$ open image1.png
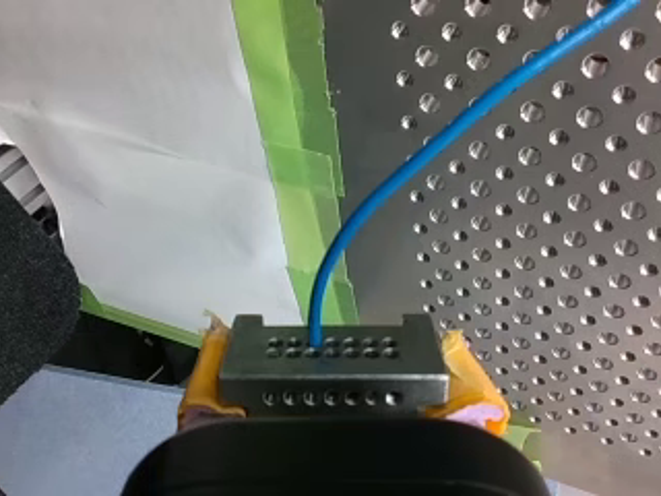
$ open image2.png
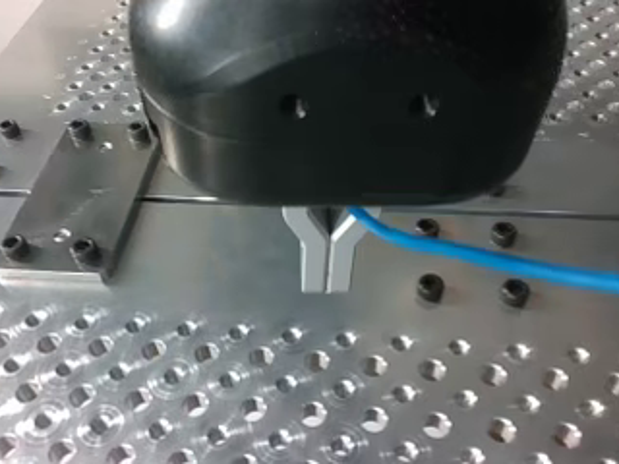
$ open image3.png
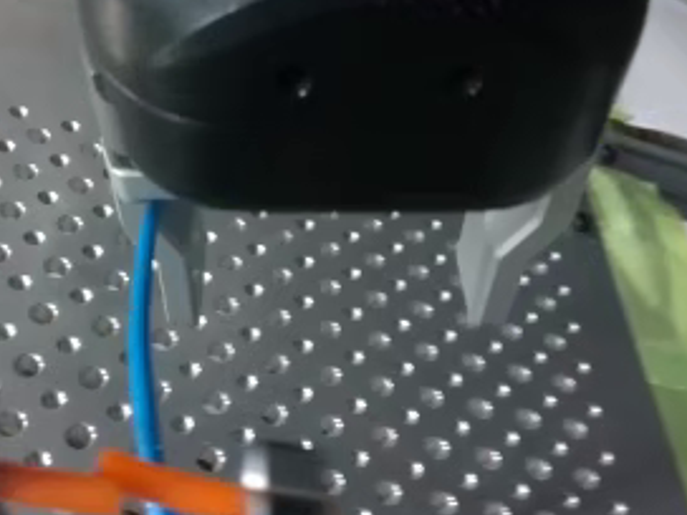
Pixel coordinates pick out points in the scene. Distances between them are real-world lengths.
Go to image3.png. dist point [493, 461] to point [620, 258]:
0.145 metres
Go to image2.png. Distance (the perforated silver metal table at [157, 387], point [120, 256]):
0.067 metres
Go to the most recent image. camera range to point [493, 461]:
0.280 metres
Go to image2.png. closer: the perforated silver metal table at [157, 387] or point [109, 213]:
the perforated silver metal table at [157, 387]
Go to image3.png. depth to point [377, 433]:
0.268 metres
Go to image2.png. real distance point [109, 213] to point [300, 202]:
0.187 metres
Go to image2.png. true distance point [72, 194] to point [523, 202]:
0.201 metres
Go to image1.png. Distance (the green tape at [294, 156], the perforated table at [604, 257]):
0.150 metres
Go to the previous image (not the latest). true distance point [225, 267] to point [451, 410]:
0.103 metres
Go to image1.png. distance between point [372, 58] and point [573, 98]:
0.078 metres
